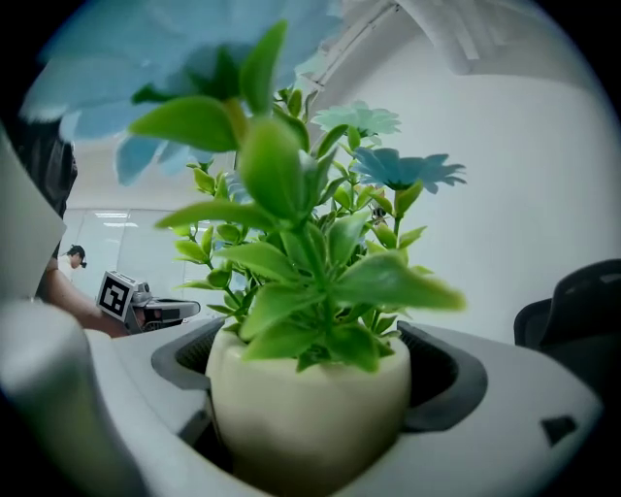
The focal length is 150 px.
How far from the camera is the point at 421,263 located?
521 millimetres

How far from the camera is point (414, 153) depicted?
53.7cm

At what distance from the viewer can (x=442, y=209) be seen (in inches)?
17.72

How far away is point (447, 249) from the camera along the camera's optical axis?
432mm

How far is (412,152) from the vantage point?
54.6 centimetres

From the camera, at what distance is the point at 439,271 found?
45.5cm

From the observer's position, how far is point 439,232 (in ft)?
1.52

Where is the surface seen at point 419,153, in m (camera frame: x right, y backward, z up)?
(0.504, -0.516, 0.440)

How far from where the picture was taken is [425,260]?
508 millimetres
